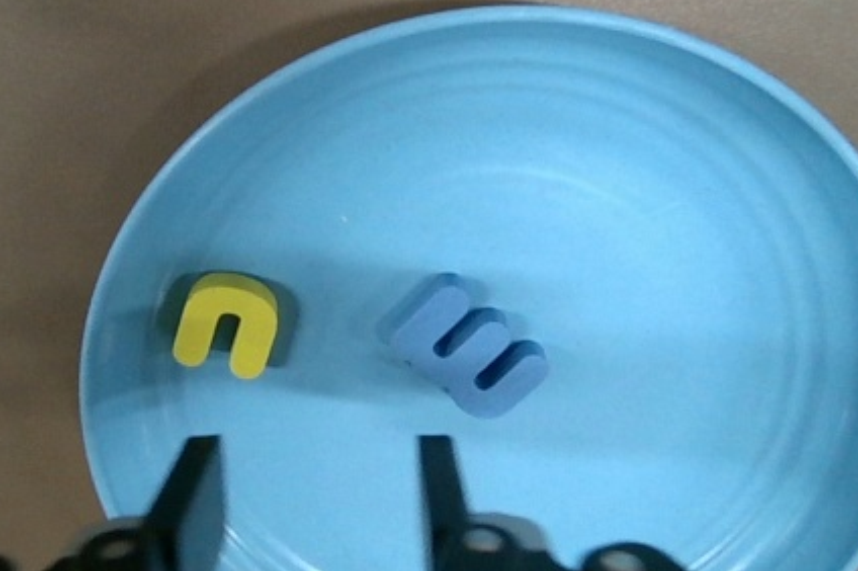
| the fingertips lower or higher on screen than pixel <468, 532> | higher |
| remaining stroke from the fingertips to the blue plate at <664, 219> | 2.9 centimeters |
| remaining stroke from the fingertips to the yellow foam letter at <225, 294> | 2.9 centimeters |
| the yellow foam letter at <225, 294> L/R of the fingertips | left |
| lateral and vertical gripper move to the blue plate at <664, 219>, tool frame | 8.2 centimeters to the right; 4.9 centimeters up |
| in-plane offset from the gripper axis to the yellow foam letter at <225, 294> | 2.4 centimeters to the left; 3.1 centimeters up |
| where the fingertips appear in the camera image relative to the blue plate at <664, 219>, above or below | below |
